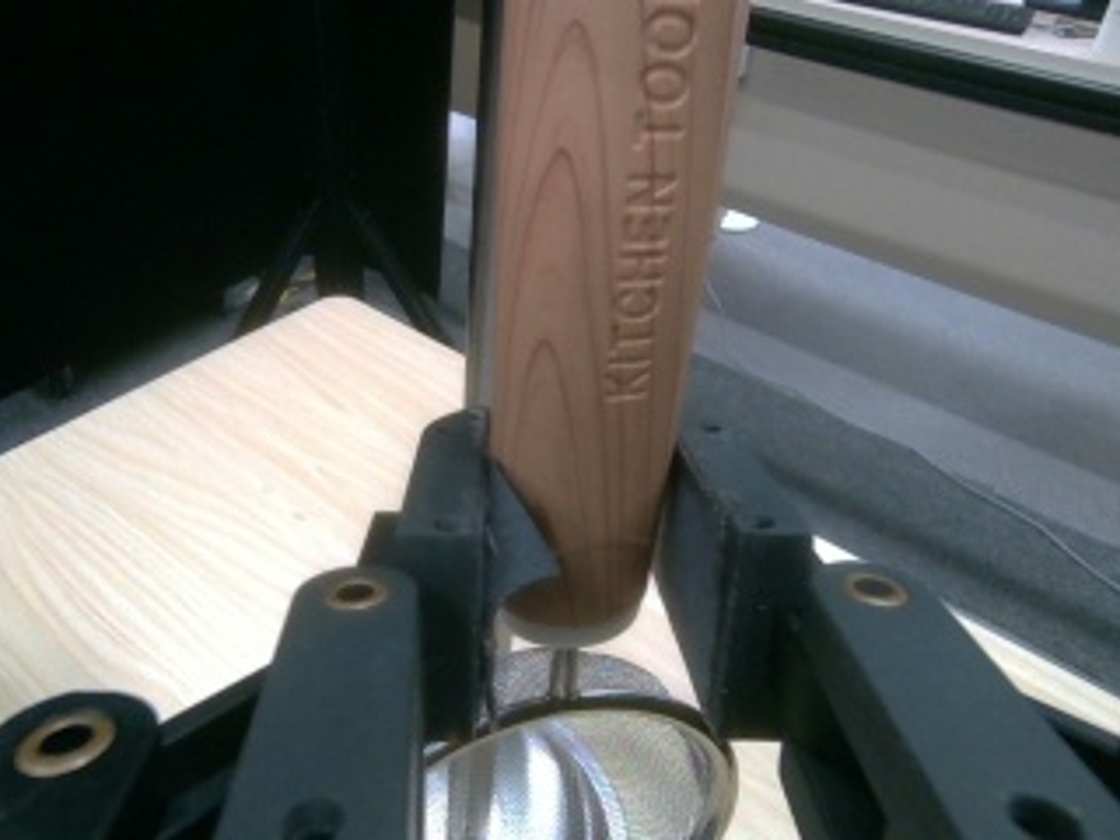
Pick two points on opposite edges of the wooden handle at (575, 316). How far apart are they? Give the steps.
Physical size ≈ 2.2 cm
Edge pixels: (494, 311), (690, 325)
Apparent size = √((690 - 494)² + (325 - 311)²) = 196 px
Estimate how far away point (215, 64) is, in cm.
124.0
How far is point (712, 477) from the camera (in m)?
0.09
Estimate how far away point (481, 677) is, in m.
0.08
